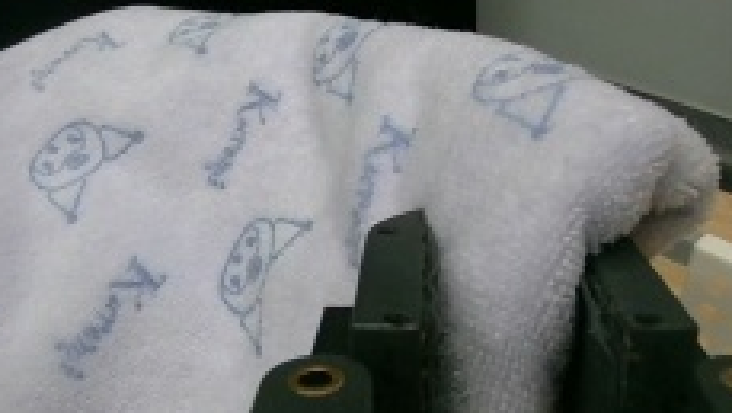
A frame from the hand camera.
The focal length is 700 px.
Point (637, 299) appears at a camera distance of 7.7 centimetres.
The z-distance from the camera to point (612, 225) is 8.8 centimetres.
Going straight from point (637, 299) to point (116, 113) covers 13.6 centimetres.
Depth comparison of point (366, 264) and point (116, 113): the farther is point (116, 113).
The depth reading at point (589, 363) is 8.1 centimetres.
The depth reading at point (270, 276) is 12.6 centimetres.
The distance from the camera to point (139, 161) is 16.6 centimetres.
